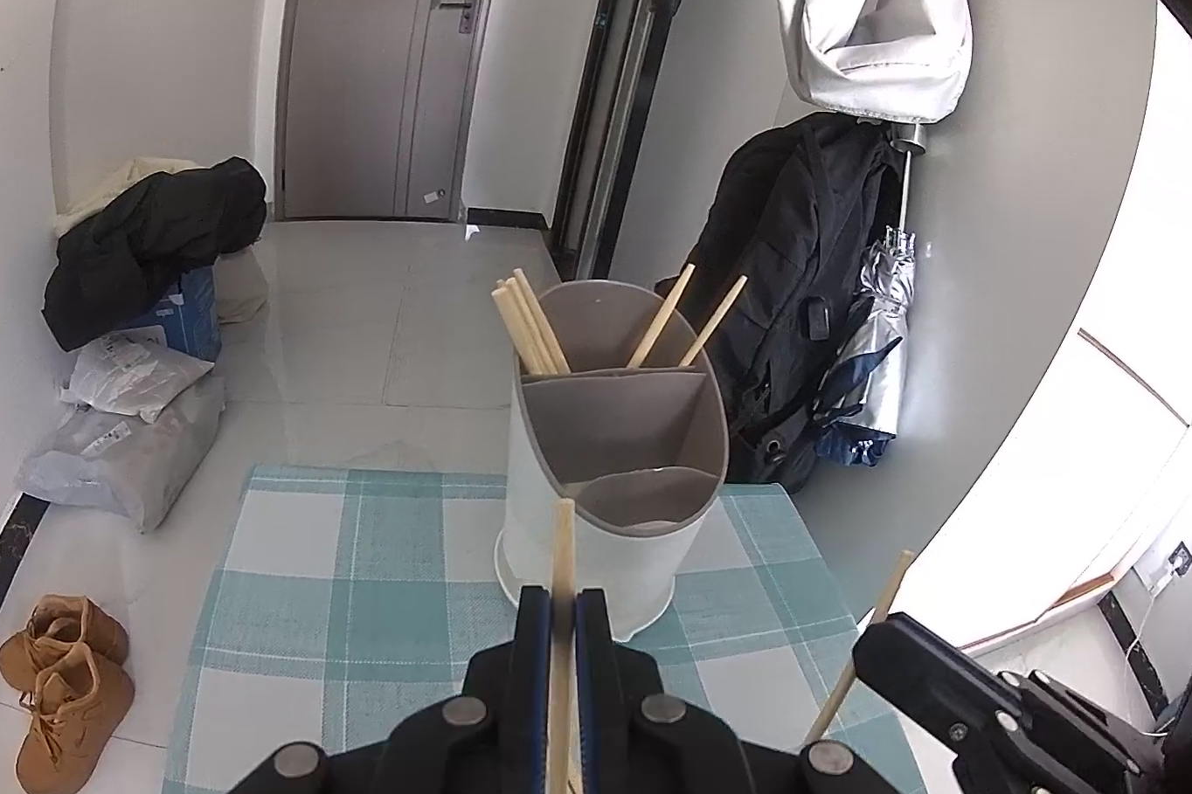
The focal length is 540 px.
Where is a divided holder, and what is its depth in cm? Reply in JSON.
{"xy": [634, 445], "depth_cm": 29.8}
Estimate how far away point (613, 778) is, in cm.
6.5
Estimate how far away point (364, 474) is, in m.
0.383
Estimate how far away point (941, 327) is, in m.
0.387
